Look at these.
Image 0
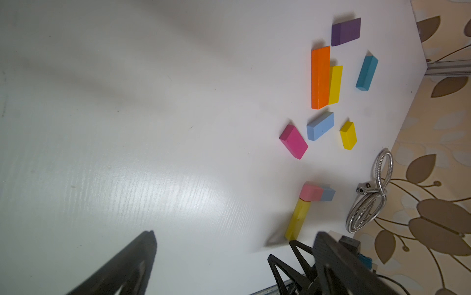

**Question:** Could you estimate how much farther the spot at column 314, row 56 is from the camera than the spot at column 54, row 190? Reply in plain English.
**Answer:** With the spot at column 54, row 190 set to zero depth, the spot at column 314, row 56 sits at 11.2 centimetres.

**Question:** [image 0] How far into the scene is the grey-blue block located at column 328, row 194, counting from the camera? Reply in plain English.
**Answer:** The photo places the grey-blue block located at column 328, row 194 at a depth of 38.9 centimetres.

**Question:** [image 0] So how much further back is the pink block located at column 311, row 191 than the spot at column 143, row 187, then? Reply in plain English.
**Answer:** The range offset of the pink block located at column 311, row 191 beyond the spot at column 143, row 187 is 16.2 centimetres.

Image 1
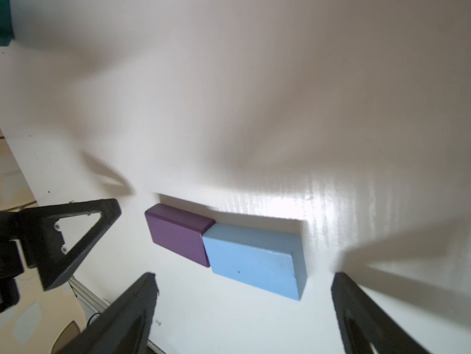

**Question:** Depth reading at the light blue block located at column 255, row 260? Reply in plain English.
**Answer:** The light blue block located at column 255, row 260 sits 10.8 centimetres from the camera.

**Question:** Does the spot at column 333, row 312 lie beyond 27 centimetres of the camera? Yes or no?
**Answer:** No

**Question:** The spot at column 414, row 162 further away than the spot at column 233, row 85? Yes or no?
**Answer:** No

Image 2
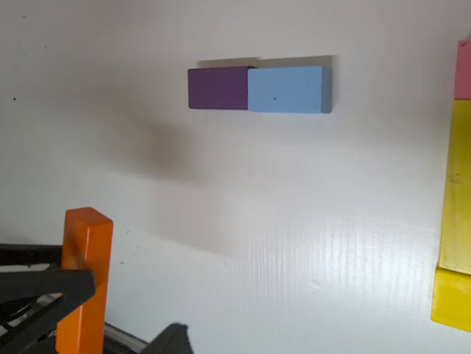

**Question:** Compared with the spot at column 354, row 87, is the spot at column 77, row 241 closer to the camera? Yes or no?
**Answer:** No

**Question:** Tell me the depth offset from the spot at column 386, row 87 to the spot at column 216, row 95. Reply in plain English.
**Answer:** The spot at column 216, row 95 sits deeper in the scene than the spot at column 386, row 87, by 7.2 centimetres.

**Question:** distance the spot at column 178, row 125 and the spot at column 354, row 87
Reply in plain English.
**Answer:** Measured in 3D, the distance from the spot at column 178, row 125 to the spot at column 354, row 87 is 16.3 centimetres.

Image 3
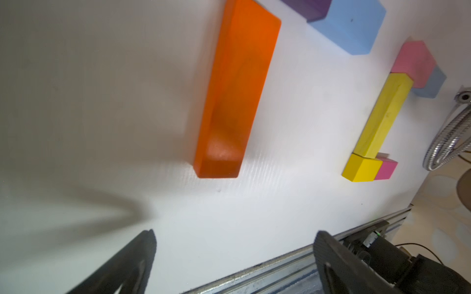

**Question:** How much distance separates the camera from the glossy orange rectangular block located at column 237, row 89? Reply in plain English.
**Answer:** The glossy orange rectangular block located at column 237, row 89 is at a depth of 9.0 centimetres.

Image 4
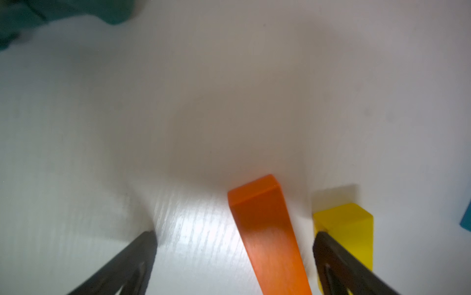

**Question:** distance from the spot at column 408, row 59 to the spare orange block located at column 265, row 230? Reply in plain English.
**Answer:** The segment joining the spot at column 408, row 59 and the spare orange block located at column 265, row 230 has a length of 11.7 centimetres.

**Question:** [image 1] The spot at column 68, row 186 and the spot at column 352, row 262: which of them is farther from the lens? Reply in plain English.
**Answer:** Of the spot at column 68, row 186 and the spot at column 352, row 262, the one farther from the camera is the spot at column 68, row 186.

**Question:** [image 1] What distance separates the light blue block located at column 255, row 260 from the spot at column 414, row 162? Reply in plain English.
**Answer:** The estimated distance from the spot at column 414, row 162 to the light blue block located at column 255, row 260 is 8.1 centimetres.

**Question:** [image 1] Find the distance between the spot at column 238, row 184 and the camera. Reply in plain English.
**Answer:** Along the camera's viewing axis, the spot at column 238, row 184 is 11.6 centimetres out.

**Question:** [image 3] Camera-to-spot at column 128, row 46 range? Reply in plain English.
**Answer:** Looking through the camera, the spot at column 128, row 46 is about 7.2 centimetres away.

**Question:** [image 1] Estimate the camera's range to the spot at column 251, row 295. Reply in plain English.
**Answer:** Along the camera's viewing axis, the spot at column 251, row 295 is 14.2 centimetres out.

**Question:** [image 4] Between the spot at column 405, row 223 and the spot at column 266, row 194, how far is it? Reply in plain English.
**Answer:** Taking depth into account, the spot at column 266, row 194 and the spot at column 405, row 223 are 11.6 centimetres apart.

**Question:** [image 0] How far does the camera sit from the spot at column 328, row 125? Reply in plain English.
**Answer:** Along the camera's viewing axis, the spot at column 328, row 125 is 31.4 centimetres out.

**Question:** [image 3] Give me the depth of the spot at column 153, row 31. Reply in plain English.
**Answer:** From where the picture was taken, the spot at column 153, row 31 is about 7.4 centimetres away.

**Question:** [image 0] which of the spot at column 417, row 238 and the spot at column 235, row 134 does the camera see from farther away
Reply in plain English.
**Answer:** Measured from the camera, the farther of the spot at column 417, row 238 and the spot at column 235, row 134 is the spot at column 417, row 238.

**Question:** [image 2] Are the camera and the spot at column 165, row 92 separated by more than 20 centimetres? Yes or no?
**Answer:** Yes

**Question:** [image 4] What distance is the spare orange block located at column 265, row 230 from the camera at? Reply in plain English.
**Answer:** Measured from the camera, the spare orange block located at column 265, row 230 is 8.8 centimetres away.

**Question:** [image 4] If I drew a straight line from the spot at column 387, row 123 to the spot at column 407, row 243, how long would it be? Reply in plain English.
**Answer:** Measured point to point, the spot at column 387, row 123 and the spot at column 407, row 243 are 9.3 centimetres apart.

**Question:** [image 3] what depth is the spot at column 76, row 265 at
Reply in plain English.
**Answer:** The spot at column 76, row 265 sits 9.6 centimetres from the camera.

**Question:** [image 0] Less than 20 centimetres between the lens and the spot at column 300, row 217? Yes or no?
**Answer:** No

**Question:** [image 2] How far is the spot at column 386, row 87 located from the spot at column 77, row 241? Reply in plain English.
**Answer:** Between the spot at column 386, row 87 and the spot at column 77, row 241, the distance is 22.5 centimetres.

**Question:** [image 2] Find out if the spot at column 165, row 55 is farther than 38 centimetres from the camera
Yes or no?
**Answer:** No

